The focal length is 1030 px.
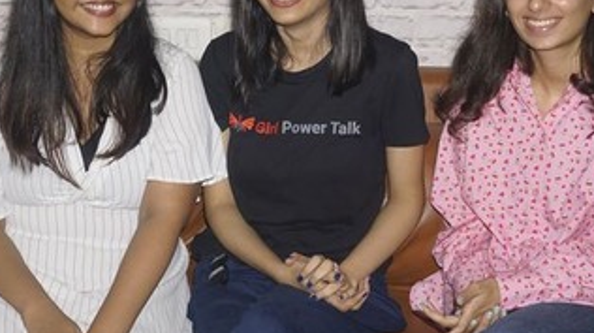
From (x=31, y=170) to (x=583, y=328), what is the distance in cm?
103

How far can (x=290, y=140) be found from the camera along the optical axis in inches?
78.8

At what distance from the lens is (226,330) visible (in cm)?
189

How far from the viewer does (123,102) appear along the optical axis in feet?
6.25

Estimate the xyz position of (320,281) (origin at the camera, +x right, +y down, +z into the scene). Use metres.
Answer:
(0.04, 0.21, 1.88)

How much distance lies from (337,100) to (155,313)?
20.9 inches

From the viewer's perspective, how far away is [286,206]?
203 cm

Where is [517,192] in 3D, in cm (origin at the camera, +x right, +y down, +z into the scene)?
(42, 5, 197)

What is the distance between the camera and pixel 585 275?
1872 mm

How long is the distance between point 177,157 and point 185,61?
0.21m

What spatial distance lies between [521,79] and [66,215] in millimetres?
917

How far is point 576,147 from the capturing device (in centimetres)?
193

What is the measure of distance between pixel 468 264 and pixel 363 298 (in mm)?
220

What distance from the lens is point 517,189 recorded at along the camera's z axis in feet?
6.48

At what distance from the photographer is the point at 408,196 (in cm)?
201

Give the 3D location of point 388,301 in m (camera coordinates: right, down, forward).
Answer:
(0.18, 0.27, 2.03)

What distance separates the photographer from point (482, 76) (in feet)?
6.74

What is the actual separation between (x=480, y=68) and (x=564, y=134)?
0.75ft
